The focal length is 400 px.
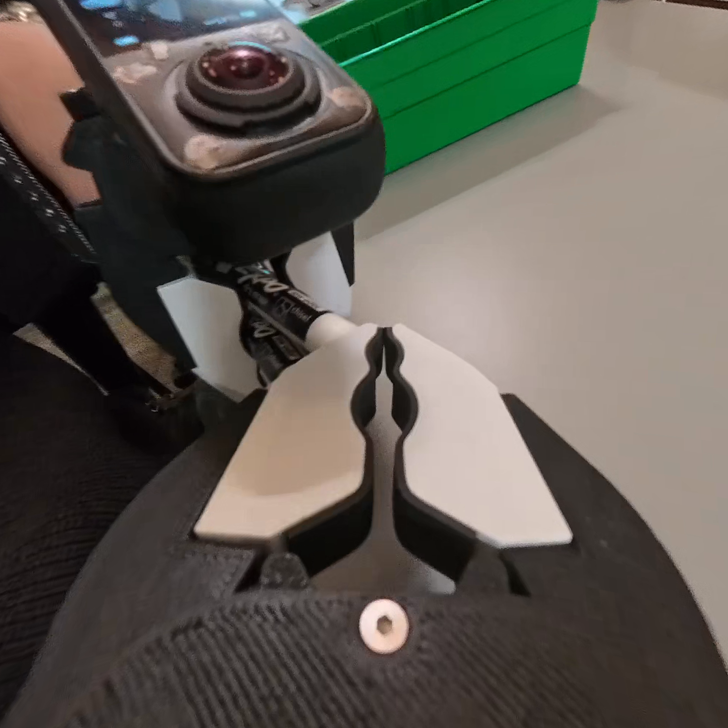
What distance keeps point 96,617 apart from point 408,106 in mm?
391

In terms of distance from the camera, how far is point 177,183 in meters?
0.066

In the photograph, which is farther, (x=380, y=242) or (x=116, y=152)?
(x=380, y=242)

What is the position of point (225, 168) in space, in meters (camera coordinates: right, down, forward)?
(-0.022, -0.032, 0.065)

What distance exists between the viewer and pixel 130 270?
0.144 m

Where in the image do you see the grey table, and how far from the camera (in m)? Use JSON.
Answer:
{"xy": [631, 286], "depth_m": 0.225}

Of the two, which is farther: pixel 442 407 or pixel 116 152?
pixel 116 152

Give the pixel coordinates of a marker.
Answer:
(330, 328)

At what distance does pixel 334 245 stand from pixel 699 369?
0.186 m

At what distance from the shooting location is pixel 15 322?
0.286 meters

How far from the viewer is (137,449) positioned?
258 millimetres

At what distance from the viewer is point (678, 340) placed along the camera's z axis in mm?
197

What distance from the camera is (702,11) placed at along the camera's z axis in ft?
1.349

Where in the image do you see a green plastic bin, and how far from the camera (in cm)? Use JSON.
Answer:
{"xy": [477, 81], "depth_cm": 34.5}

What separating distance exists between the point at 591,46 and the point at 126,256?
1.844 ft

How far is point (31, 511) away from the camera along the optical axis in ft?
0.651

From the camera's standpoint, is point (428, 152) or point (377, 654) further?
point (428, 152)

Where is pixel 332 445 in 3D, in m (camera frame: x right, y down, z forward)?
(-0.006, 0.017, 0.083)

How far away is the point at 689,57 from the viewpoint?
361 millimetres
